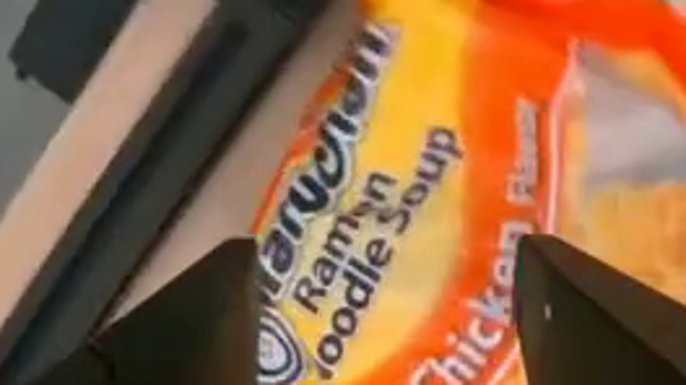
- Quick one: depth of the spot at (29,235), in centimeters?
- 22.5 centimeters.
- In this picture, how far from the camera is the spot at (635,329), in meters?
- 0.079 meters.
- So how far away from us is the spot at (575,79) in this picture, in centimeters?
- 16.5 centimeters.
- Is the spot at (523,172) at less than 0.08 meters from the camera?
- No.
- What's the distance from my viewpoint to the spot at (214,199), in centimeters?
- 22.6 centimeters.
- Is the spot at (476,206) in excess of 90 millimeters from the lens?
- Yes.
